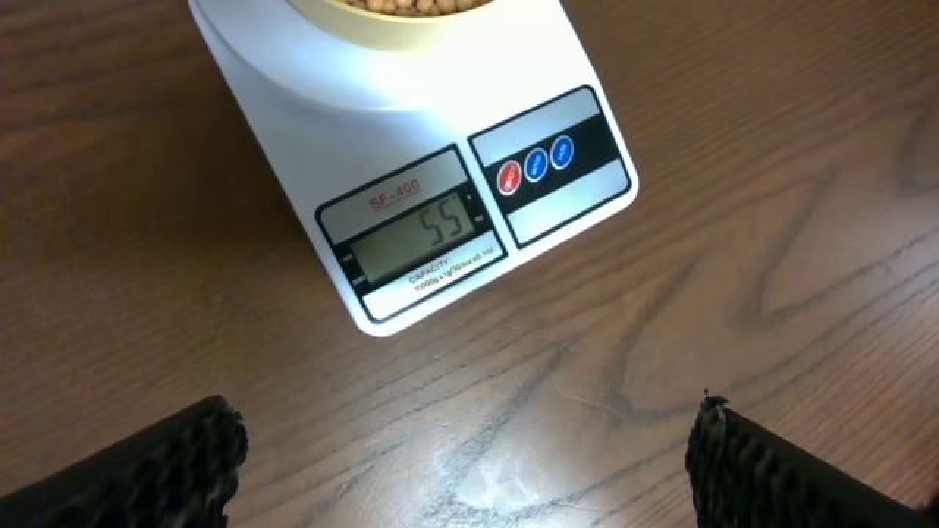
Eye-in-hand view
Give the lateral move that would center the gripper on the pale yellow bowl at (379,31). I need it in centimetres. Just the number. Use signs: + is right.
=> -3.0
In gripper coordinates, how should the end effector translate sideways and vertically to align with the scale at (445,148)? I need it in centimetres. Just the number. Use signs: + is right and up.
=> [-1.2, 2.6]
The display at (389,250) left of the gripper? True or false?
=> True
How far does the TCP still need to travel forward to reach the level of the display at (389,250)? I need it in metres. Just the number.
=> 0.114
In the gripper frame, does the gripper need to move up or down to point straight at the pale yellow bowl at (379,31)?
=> up
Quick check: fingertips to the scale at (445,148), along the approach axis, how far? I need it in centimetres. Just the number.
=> 13.8
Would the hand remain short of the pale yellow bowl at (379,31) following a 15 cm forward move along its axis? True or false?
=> False
